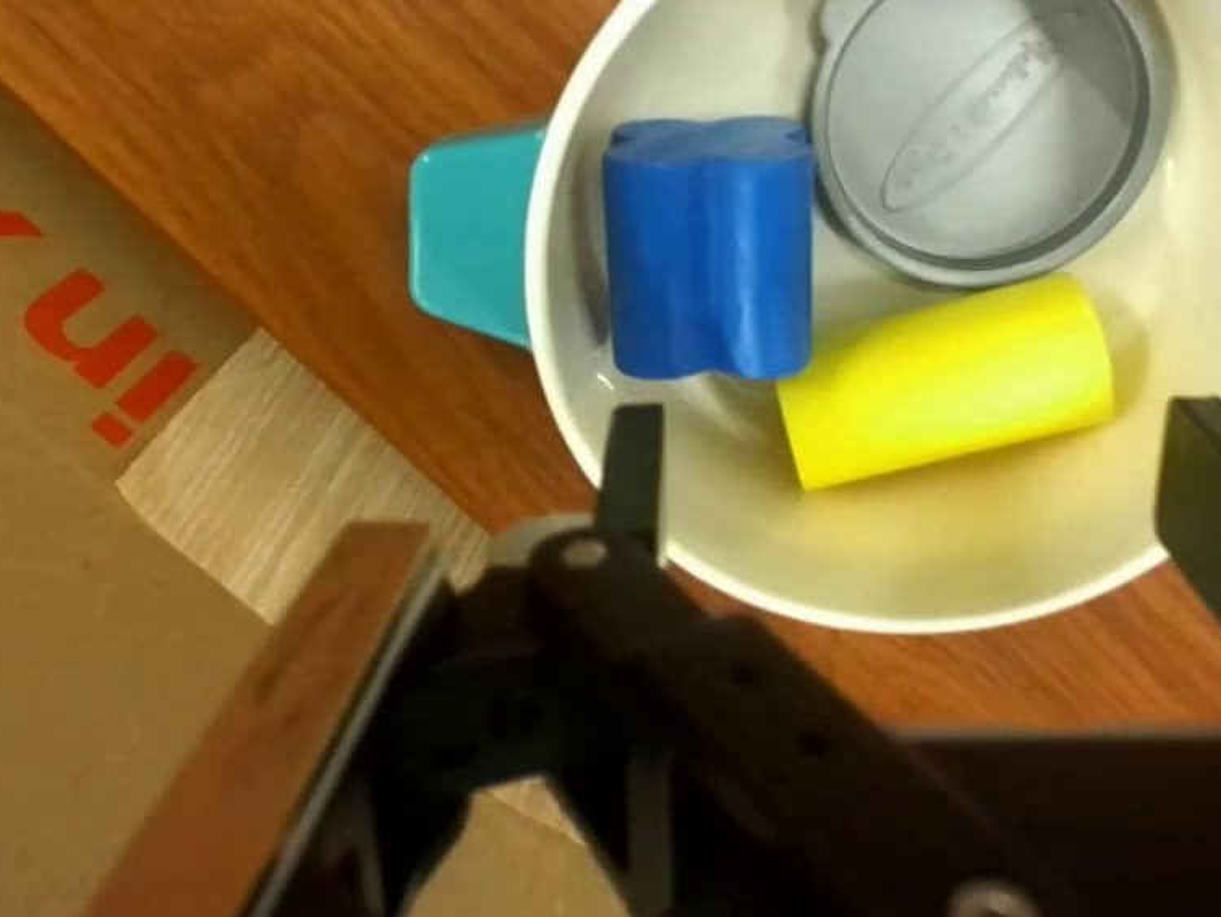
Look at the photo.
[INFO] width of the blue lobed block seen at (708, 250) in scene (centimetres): 3.6
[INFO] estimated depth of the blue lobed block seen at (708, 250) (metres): 0.202
